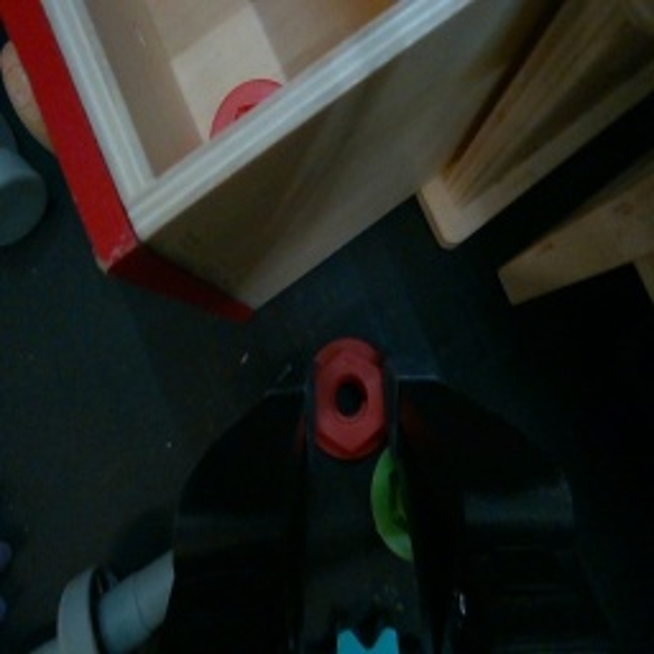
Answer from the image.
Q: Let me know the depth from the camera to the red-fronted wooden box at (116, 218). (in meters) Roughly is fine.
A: About 0.06m.
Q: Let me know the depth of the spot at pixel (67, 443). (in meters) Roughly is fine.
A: About 0.15m.
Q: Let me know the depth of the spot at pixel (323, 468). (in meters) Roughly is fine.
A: About 0.15m.
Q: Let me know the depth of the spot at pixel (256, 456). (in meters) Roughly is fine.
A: About 0.08m.
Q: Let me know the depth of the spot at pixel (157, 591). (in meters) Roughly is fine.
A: About 0.13m.
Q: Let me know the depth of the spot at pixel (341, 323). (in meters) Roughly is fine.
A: About 0.16m.
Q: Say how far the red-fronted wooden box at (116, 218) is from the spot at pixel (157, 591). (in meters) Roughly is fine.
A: About 0.11m.
